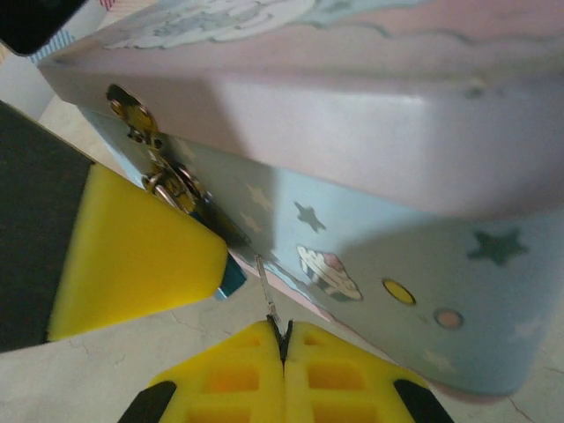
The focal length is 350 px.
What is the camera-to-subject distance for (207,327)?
188 millimetres

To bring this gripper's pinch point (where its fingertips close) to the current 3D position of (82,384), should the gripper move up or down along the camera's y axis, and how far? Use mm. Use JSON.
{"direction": "down", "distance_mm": 79}

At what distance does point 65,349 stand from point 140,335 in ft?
0.282

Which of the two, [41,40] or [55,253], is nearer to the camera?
[55,253]

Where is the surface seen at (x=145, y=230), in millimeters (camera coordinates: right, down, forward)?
(-30, 4, 79)

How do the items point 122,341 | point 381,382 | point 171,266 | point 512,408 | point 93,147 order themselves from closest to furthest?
point 381,382 < point 171,266 < point 512,408 < point 122,341 < point 93,147

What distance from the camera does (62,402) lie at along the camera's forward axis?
0.759 ft

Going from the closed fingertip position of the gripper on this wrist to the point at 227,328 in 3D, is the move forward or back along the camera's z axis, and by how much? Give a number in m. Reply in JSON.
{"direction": "forward", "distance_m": 0.087}

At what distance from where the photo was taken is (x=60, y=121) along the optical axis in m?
0.508

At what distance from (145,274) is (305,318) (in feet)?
0.315

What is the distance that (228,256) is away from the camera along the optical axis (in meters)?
0.104

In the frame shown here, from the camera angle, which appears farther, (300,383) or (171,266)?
(171,266)

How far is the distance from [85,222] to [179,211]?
0.073ft

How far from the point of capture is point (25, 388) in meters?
0.263

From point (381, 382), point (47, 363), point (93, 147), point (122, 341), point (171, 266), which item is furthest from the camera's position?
point (93, 147)

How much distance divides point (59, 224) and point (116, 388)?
0.596 feet

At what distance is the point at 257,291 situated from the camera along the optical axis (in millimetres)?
179

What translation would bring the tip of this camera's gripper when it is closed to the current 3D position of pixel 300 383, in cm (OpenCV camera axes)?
(0.3, -0.4, -3.0)

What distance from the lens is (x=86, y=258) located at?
70mm

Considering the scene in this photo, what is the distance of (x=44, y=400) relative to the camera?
0.243 meters

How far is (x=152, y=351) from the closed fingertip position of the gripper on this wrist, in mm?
142

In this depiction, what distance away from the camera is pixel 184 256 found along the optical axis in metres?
0.088

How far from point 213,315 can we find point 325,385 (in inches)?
4.97

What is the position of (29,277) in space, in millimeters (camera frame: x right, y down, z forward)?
(-48, 12, 66)

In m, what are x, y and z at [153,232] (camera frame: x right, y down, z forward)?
(-0.029, 0.005, 0.081)

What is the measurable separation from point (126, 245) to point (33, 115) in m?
0.713

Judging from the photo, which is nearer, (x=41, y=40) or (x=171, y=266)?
(x=171, y=266)
